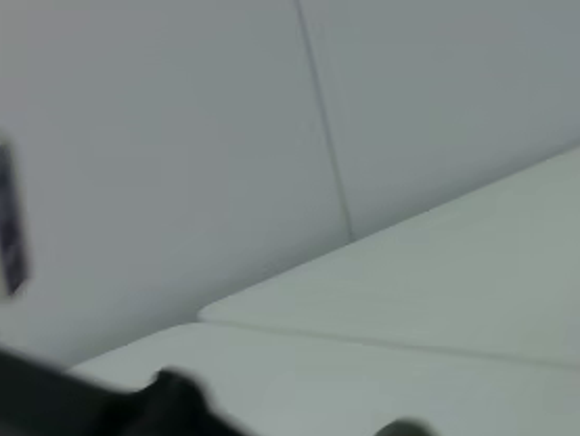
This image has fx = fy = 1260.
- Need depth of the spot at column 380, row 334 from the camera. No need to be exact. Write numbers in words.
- Thirty-two inches
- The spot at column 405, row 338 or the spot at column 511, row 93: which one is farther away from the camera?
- The spot at column 511, row 93
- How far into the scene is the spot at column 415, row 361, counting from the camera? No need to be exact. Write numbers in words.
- Twenty-nine inches
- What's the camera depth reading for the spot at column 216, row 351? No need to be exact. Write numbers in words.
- Thirty-four inches
